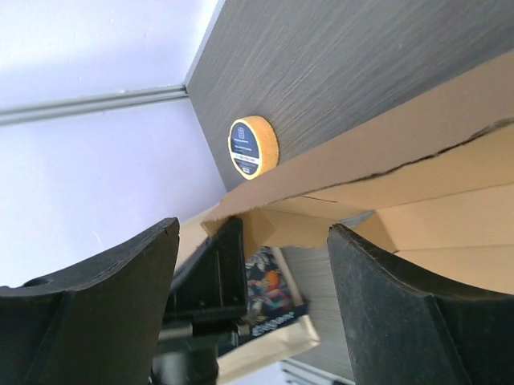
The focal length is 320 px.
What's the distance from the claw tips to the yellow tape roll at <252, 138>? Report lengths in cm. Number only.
38.6
